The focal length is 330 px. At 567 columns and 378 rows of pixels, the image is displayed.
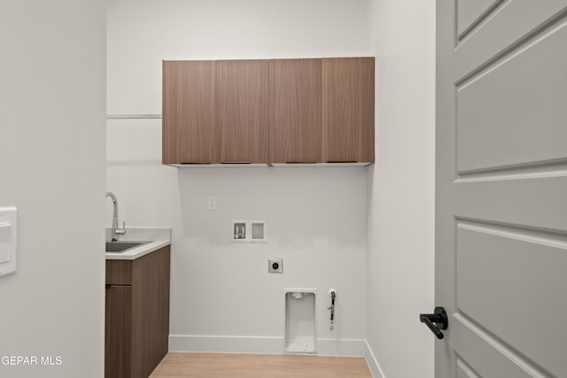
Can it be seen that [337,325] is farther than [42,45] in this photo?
Yes

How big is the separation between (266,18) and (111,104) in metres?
1.50

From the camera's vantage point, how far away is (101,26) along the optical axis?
91 centimetres

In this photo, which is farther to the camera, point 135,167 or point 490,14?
point 135,167

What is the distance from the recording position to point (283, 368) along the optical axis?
250 centimetres

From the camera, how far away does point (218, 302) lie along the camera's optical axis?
2789 mm

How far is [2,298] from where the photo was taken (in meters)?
0.58

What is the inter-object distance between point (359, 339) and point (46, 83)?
273cm

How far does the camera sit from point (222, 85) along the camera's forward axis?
8.21 ft

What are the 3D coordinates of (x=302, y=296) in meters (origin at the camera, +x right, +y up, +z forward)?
(0.16, -0.89, 2.77)

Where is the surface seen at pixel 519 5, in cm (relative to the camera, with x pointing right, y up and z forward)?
(49, 38, 70)

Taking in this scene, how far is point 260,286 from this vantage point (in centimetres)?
278

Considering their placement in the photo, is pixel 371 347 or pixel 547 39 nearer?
pixel 547 39

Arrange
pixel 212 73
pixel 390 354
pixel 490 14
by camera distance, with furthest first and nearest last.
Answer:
pixel 212 73 > pixel 390 354 > pixel 490 14

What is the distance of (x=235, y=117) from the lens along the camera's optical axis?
8.18 ft

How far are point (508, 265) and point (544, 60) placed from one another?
0.42 m

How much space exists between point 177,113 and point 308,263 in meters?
1.57

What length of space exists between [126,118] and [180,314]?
1.70 metres

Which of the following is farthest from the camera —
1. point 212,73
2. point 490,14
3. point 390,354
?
point 212,73

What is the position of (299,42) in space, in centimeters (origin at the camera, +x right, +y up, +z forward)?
(14, 123, 279)

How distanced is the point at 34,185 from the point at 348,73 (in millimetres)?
2220

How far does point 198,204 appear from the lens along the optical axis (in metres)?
2.82

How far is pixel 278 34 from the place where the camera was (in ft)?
9.18
